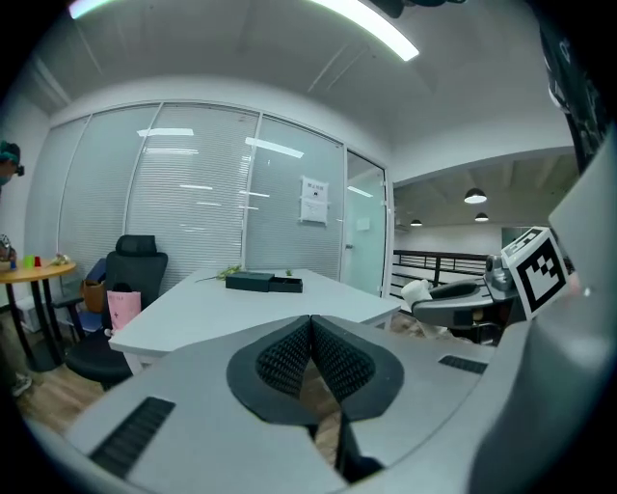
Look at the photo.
What depth does the camera see pixel 190,295 at?
Answer: 0.559 metres
depth from camera for pixel 369,348
Answer: 0.059 metres
What's the distance to pixel 272,292 from the camera position?
Answer: 0.729 metres
Check whether the distance from the camera to pixel 354,275 is below 3 metres.
Answer: yes
